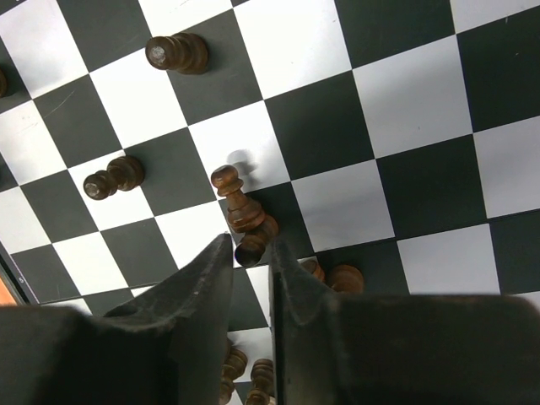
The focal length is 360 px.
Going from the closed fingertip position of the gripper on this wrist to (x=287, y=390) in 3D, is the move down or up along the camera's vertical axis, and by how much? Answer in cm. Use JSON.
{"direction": "down", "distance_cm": 1.7}

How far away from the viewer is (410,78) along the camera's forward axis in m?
0.13

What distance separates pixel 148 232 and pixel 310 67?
11.1cm

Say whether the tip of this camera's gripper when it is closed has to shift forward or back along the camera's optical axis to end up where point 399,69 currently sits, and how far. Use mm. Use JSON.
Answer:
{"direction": "back", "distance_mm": 19}

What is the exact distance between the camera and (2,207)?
19.8 centimetres

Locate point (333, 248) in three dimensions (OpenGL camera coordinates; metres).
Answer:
(0.028, -0.020, -0.163)

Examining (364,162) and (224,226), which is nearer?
(364,162)

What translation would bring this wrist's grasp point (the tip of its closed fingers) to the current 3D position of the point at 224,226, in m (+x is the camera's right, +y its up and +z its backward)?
(-0.013, 0.006, -0.021)

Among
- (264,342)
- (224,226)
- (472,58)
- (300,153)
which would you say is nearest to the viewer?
(472,58)

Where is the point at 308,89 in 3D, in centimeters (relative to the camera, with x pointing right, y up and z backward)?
(1.5, 4.3, -14.0)

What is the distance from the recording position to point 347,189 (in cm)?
15.1

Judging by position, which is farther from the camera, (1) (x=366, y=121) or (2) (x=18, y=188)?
(2) (x=18, y=188)

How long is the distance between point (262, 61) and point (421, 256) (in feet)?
0.34

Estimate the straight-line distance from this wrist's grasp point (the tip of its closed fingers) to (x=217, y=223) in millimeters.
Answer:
28

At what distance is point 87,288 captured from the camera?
20.7 cm

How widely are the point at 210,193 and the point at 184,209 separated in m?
0.02

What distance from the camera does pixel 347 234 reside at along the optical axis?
0.521 ft

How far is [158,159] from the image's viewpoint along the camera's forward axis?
165 millimetres

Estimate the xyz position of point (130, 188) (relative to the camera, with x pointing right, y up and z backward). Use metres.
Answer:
(-0.064, 0.006, -0.165)

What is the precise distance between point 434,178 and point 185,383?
0.388 feet

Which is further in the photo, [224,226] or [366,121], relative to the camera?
[224,226]

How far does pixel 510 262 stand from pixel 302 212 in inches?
3.42

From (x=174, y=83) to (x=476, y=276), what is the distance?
15.1 centimetres

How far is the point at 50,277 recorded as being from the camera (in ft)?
0.69

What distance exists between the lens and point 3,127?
17.7 centimetres

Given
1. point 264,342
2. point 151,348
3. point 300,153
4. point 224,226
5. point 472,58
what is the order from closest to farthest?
point 151,348, point 472,58, point 300,153, point 224,226, point 264,342

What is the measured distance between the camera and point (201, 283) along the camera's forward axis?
9.4cm
